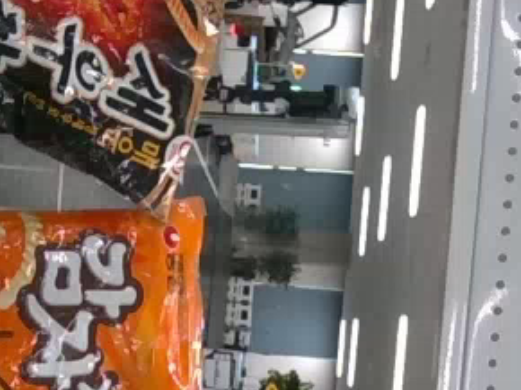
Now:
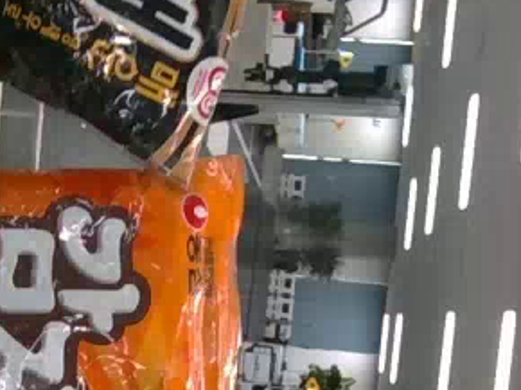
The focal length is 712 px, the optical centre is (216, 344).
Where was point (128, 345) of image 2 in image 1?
[129, 327]
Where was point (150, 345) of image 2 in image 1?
[143, 327]
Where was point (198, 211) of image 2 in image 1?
[173, 236]
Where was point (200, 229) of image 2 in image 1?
[174, 248]
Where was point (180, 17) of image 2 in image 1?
[160, 111]
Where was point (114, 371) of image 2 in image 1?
[120, 343]
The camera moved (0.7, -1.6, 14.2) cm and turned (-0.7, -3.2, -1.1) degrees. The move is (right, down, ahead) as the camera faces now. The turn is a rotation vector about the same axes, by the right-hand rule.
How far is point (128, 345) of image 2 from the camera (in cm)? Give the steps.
In image 1: (129, 327)
Lens distortion: small
Corrected for the turn = (129, 327) rotated by (0.7, 3.2, 1.1) degrees = (170, 317)
Parallax in x = 170 - 128 = 42 px
Pixels from centre = 170 - 216 = -46 px
Depth = (focal length * move right - pixels from centre * move ahead) / parallax = (712 * 0.7 - (-46) * 14.2) / 42 = (498.4 - (-653.2)) / 42 = 1151.6 / 42 = 27.4 cm
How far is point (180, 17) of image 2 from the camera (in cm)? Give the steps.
In image 1: (160, 111)
Lens distortion: small
Corrected for the turn = (160, 111) rotated by (0.7, 3.2, 1.1) degrees = (204, 101)
Parallax in y = 101 - 17 = 84 px
Pixels from centre = 101 - 344 = -243 px
Depth = (focal length * move down - pixels from centre * move ahead) / parallax = (712 * (-1.6) - (-243) * 14.2) / 84 = (-1139.2 - (-3450.6)) / 84 = 2311.4 / 84 = 27.5 cm
